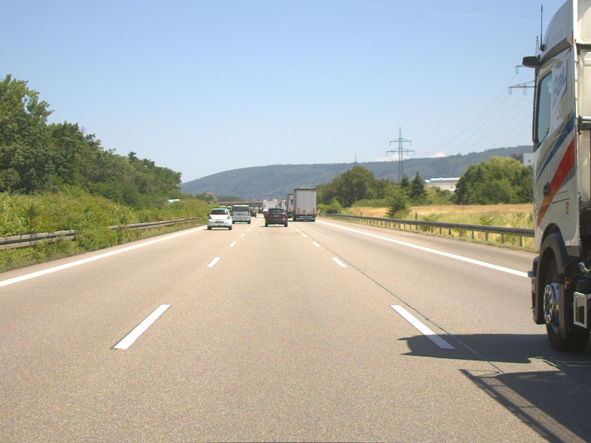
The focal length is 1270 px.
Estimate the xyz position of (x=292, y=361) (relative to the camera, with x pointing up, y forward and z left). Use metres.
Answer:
(-1.38, 12.61, 0.03)

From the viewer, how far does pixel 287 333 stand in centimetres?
1537

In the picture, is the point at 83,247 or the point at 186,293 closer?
the point at 186,293

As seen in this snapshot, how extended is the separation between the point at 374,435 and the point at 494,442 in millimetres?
804

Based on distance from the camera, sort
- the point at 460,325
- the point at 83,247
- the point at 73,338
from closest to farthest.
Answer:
1. the point at 73,338
2. the point at 460,325
3. the point at 83,247

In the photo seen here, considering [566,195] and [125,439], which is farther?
[566,195]

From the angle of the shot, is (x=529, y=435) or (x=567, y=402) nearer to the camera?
(x=529, y=435)

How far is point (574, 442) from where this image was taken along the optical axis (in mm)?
8349

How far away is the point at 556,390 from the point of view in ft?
35.1

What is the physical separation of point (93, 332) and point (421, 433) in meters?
7.38

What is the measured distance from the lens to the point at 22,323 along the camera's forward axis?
16.5 m

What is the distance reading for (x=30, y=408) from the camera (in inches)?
377

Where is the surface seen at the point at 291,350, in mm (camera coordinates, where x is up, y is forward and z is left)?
(-1371, 13494, 43)

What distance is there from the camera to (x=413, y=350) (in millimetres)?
13552

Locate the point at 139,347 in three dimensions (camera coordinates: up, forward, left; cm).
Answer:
(-136, 1372, 169)

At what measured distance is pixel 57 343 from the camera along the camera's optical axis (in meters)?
14.1

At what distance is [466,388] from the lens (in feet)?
35.3

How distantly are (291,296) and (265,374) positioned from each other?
966cm

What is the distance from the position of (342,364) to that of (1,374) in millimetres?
3232

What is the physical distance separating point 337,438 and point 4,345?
6.45m

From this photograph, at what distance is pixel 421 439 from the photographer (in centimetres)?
853

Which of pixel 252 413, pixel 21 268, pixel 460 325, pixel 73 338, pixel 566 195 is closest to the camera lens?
pixel 252 413

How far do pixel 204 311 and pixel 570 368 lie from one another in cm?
724
